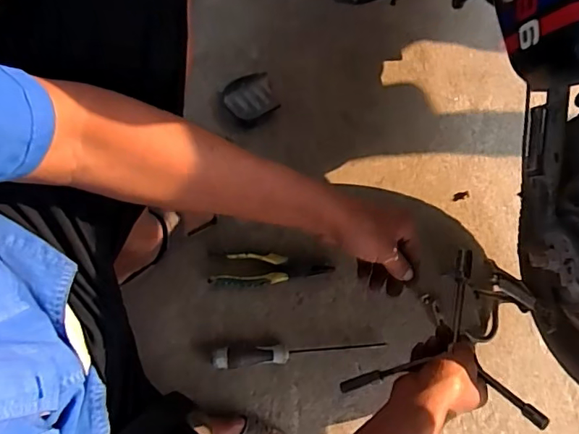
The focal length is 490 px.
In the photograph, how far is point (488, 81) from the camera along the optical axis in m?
0.83

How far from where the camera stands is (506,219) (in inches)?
30.91

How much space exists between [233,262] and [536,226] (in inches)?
16.37

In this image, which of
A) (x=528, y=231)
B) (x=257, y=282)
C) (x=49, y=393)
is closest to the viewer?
(x=49, y=393)

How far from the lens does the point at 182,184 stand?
0.43 metres

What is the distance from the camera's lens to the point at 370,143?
0.80m

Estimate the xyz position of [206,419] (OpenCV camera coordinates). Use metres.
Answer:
(-0.106, 0.261, 0.641)

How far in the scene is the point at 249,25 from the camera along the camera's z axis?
0.85 m

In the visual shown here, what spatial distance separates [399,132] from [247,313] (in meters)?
0.38

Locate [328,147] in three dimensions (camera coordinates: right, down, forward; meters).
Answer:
(0.062, -0.112, 0.788)

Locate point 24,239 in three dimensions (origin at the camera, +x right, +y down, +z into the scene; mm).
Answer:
(-222, 19, 428)

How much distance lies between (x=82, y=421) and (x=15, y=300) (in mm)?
111

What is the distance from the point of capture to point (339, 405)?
70.9 centimetres

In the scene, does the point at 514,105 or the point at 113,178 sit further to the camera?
the point at 514,105

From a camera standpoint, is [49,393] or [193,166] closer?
[49,393]

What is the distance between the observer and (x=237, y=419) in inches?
26.27

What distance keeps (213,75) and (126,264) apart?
1.086 feet

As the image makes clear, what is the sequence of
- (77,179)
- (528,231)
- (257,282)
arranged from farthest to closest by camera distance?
(257,282) > (528,231) > (77,179)

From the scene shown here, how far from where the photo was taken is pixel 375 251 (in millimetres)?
488

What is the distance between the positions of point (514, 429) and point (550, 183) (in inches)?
15.42

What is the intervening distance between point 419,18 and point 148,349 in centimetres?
69.6

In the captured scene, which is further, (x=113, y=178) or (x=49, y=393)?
(x=113, y=178)

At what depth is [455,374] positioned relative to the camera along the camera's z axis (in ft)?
1.52
